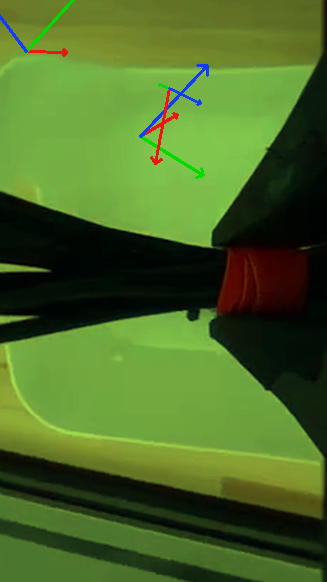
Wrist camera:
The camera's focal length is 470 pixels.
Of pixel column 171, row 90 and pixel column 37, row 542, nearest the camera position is pixel column 171, row 90.
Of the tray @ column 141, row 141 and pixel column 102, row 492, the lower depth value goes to the tray @ column 141, row 141.
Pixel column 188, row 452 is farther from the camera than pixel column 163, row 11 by 2.3 inches.
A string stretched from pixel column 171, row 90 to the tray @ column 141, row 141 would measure 1.0 inches.
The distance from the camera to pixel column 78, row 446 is 11.2 inches.
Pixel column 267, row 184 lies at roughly 3.1 inches from the camera.
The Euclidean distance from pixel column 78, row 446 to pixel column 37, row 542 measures 60.1 inches.
